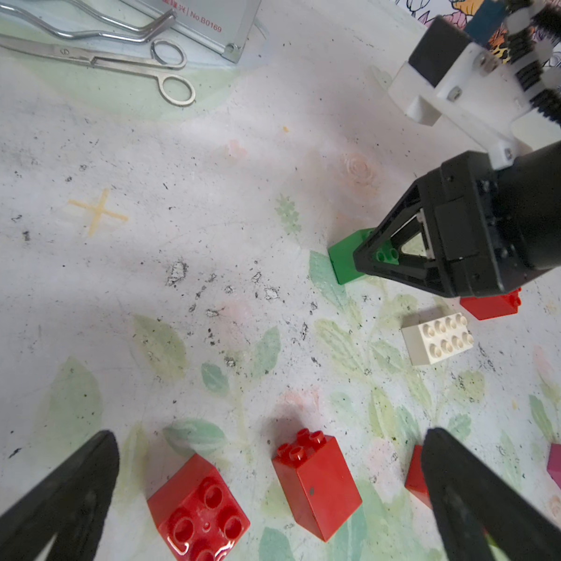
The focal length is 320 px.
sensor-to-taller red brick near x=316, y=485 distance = 17.8 cm.
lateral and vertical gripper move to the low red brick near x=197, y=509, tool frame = 3.5 cm to the left, then 6.8 cm down.
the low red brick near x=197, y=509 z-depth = 14.4 cm.
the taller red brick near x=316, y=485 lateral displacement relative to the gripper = 2.4 cm to the right.
